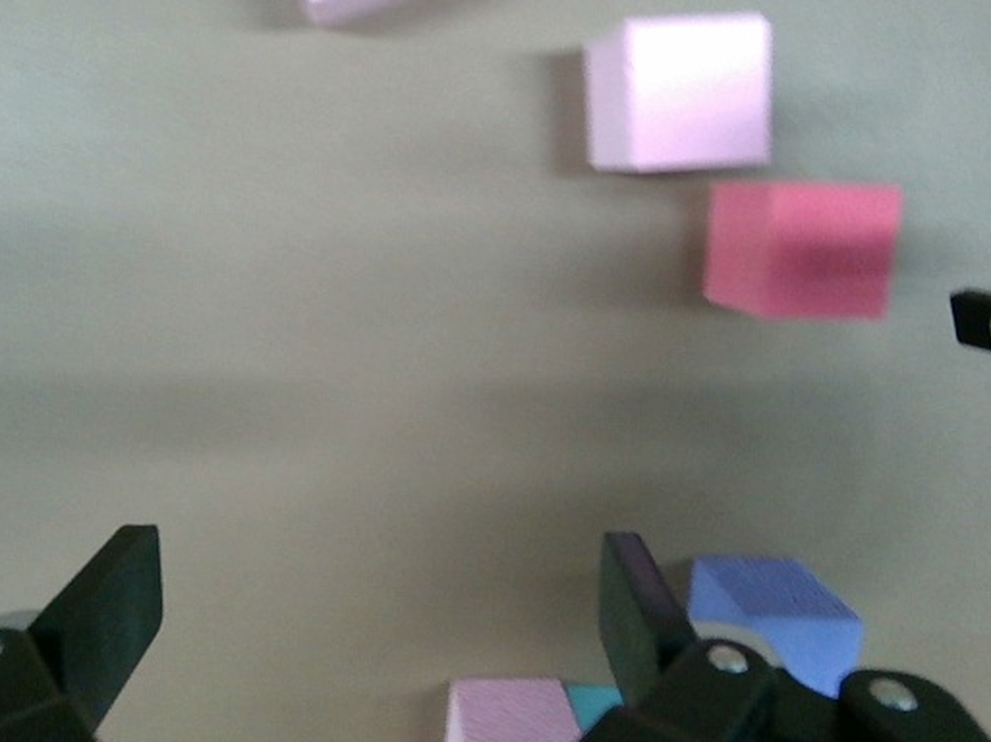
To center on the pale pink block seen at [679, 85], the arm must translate right.
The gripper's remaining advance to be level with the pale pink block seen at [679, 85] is 157 mm.
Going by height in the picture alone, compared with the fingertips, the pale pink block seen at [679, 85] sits higher.
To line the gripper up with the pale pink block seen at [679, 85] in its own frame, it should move 114 mm right and 132 mm up.
